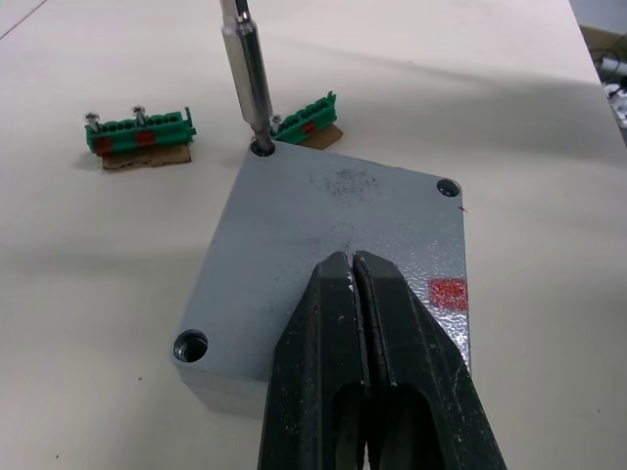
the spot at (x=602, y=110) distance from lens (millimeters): 243
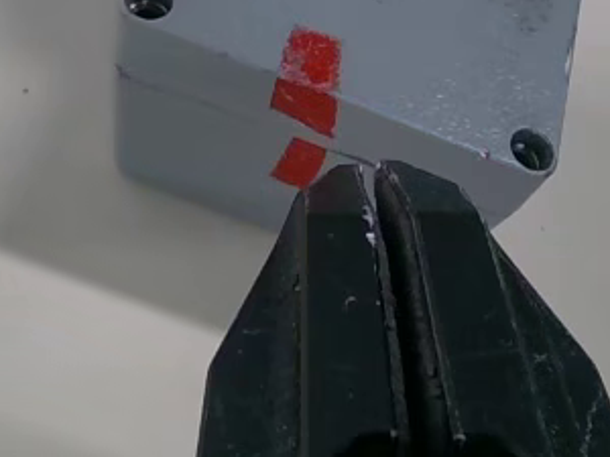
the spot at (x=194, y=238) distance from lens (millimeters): 155
